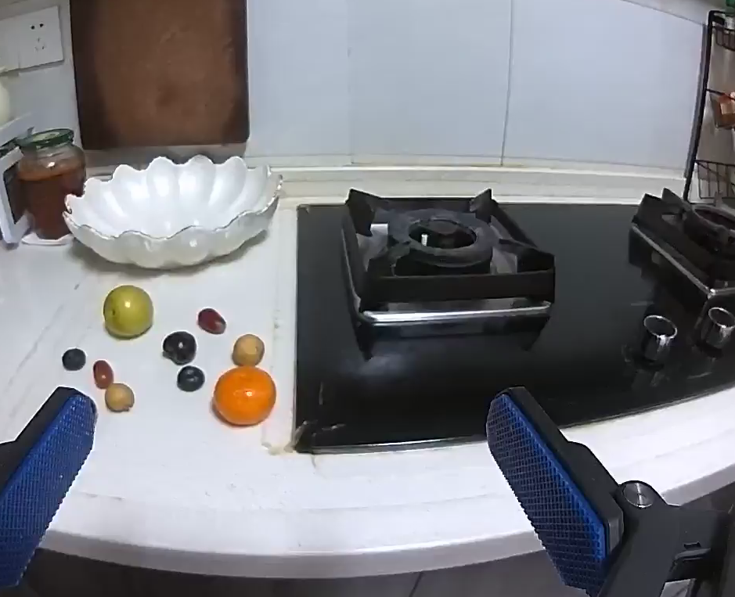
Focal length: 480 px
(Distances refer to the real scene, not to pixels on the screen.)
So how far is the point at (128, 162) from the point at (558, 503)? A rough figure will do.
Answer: 30 inches
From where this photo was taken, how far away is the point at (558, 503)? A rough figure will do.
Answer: 3 inches
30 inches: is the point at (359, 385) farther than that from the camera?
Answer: nope
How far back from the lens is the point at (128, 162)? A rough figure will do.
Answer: 27 inches
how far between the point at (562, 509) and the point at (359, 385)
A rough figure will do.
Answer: 12 inches
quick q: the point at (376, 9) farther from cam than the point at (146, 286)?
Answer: yep
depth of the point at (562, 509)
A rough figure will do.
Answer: 3 inches
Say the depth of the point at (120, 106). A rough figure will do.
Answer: 24 inches
